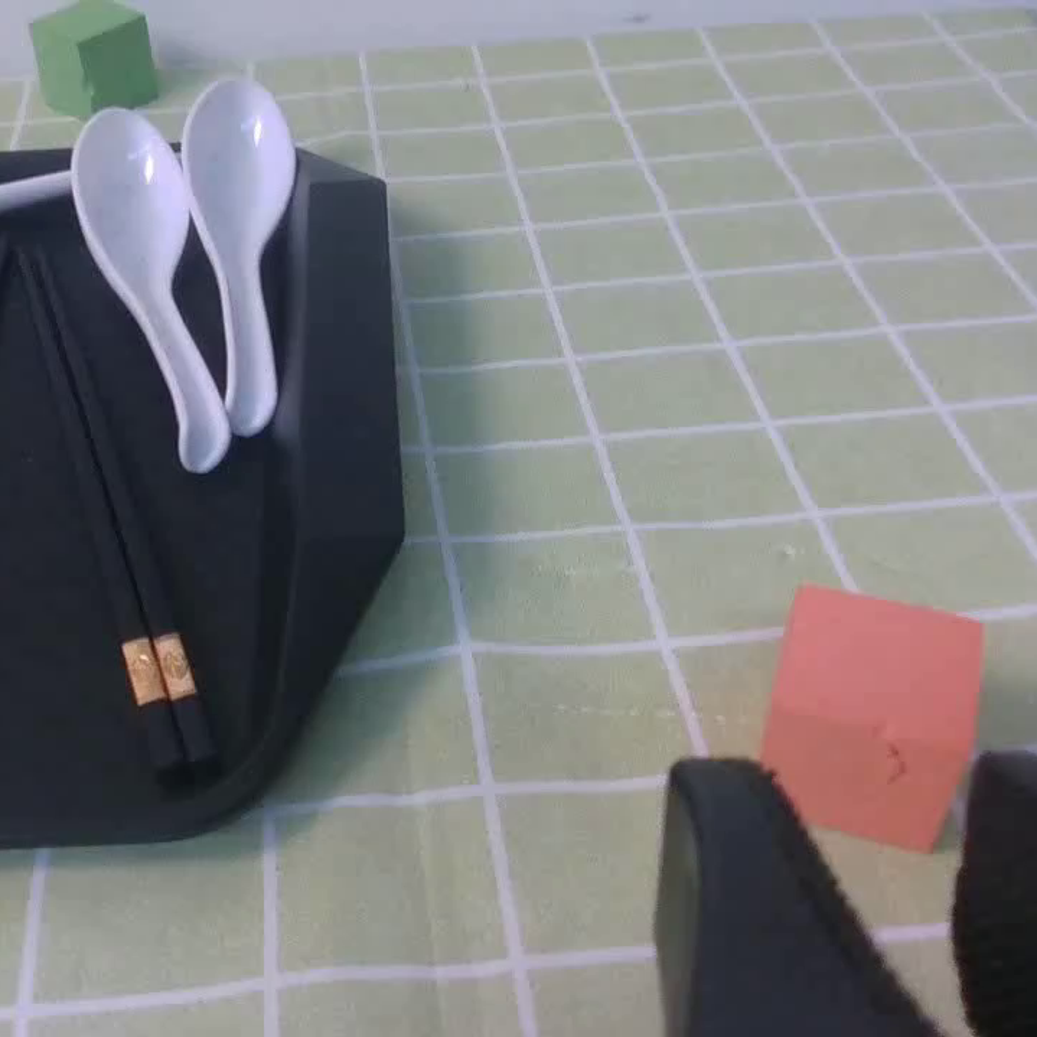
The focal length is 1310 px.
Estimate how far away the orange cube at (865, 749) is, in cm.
26.5
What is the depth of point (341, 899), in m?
0.267
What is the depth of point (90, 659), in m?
0.318
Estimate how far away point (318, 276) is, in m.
0.384
